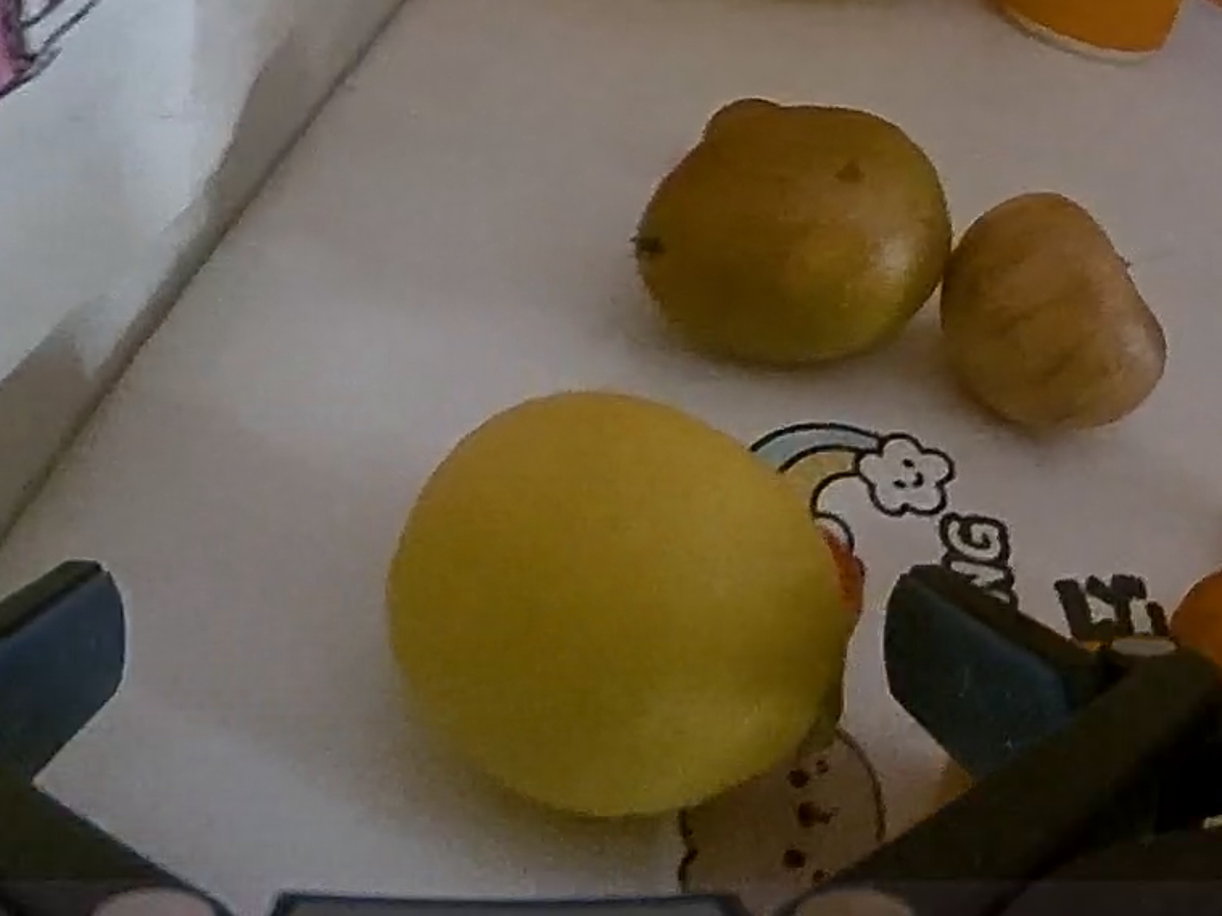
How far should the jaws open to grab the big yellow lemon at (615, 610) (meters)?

0.060 meters

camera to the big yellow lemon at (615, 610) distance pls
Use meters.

0.138 meters

